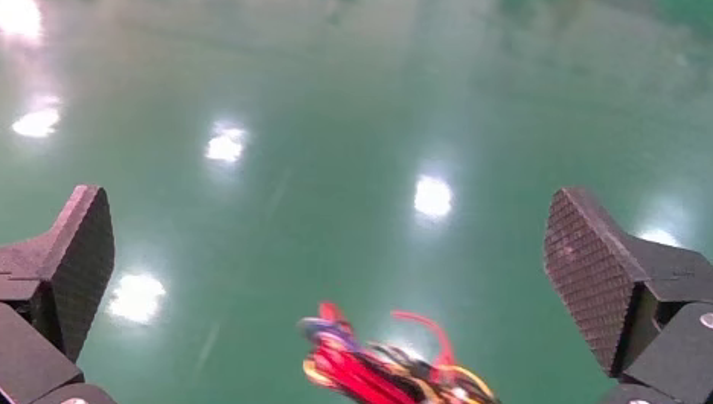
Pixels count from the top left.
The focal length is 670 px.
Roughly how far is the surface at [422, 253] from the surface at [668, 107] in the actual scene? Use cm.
139.6 cm.
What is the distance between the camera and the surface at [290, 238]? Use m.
1.910 m.
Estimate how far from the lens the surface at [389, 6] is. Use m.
3.296 m.
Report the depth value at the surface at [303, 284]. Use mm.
1777 mm.
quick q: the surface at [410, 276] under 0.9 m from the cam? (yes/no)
No.
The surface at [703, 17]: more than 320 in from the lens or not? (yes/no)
No.
